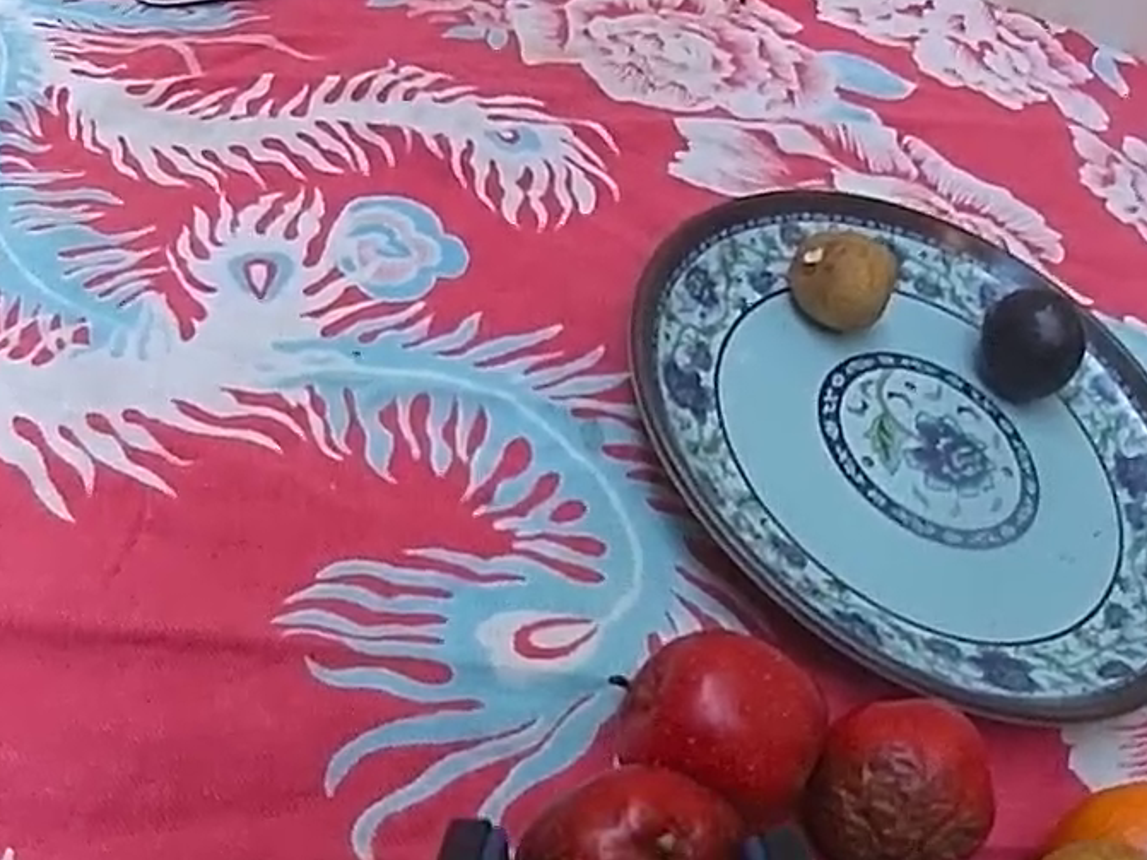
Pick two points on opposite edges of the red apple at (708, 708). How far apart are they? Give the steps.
Physical size ≈ 2.9 cm
Opposite edges: (638, 673), (814, 762)
Size in the image = sqrt((814 - 638)^2 + (762 - 673)^2) = 197 px
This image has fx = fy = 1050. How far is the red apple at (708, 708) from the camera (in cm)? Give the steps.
Depth = focal length * physical size / size in the image = 1050 * 2.9 / 197 = 15.5 cm
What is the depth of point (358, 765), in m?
0.157
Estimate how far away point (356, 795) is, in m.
0.155
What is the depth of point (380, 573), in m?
0.177
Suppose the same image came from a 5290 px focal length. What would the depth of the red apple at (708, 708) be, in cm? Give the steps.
Depth = focal length * physical size / size in the image = 5290 * 2.9 / 197 = 77.9 cm
